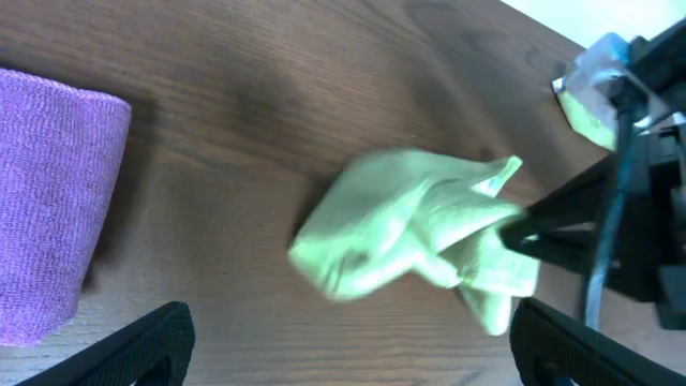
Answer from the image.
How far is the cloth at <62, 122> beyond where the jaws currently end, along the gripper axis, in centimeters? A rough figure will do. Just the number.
9
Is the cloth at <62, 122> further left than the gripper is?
Yes.
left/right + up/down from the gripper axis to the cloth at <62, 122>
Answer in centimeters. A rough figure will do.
left 13, then up 3
